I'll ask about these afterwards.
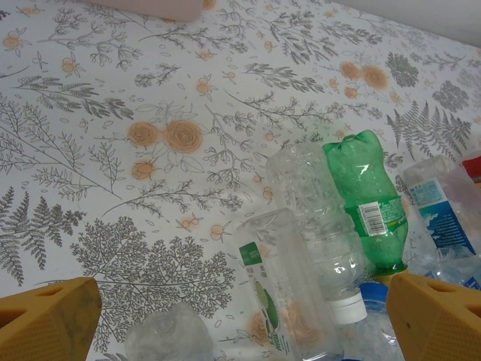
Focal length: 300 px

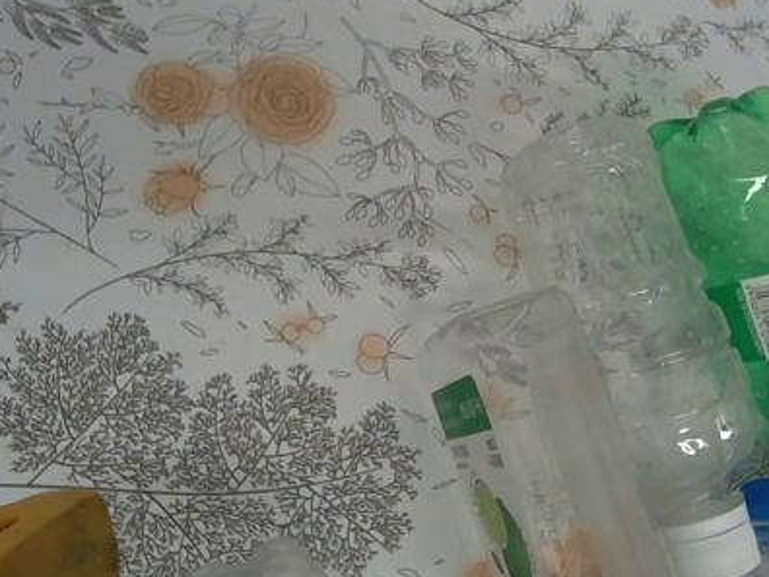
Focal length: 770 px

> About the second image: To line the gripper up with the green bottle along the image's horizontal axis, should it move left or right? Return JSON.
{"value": "right"}
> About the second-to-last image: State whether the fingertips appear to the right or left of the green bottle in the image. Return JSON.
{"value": "left"}
